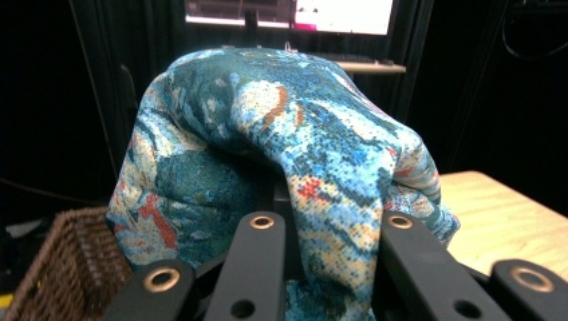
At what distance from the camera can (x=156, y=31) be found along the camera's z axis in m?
1.689

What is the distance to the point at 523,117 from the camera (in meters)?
1.253

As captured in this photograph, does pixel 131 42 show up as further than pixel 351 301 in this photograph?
Yes

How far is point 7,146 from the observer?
105.5 cm

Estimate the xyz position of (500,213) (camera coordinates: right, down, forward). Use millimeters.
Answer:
(435, 106, 582)

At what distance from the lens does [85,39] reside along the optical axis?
1000 mm

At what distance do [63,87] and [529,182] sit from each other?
1893 mm

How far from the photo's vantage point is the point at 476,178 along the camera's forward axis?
71.1 centimetres

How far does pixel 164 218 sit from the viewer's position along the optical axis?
110 millimetres

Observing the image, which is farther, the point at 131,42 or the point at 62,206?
the point at 131,42

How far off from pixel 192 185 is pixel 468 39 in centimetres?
162.3

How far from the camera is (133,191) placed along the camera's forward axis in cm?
11.5

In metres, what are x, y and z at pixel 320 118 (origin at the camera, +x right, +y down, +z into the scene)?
(0.010, -0.012, 0.082)

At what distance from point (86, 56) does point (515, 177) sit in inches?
71.36

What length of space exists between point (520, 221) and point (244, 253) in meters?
0.689

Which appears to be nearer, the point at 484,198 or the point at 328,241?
the point at 328,241

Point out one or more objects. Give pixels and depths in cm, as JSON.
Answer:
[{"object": "cloth", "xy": [281, 154], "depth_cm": 7.7}]

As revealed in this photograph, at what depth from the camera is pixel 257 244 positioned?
0.067 m
